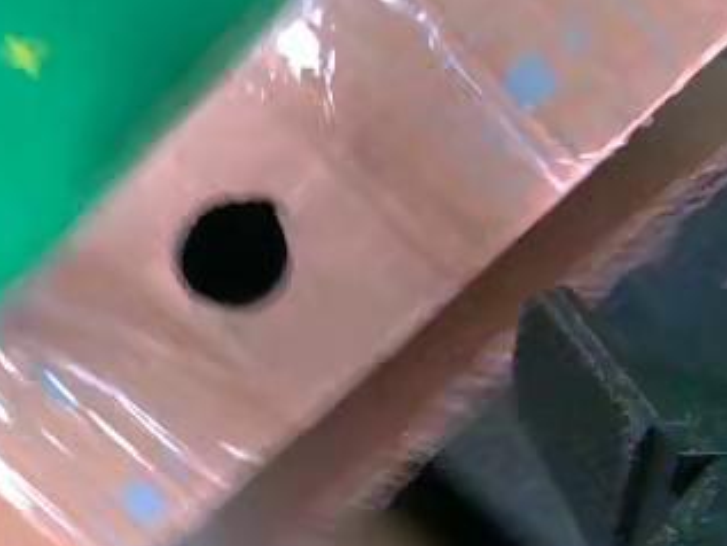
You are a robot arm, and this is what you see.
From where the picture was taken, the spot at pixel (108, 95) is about 15.1 in away.
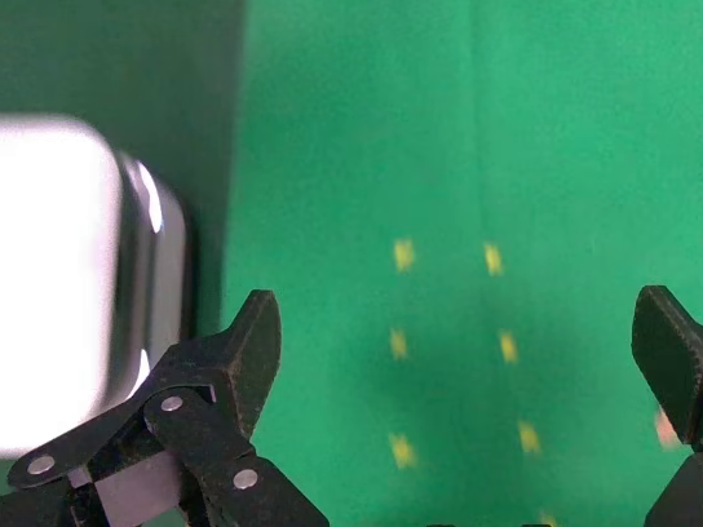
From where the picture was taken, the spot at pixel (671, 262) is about 14.4 in away.
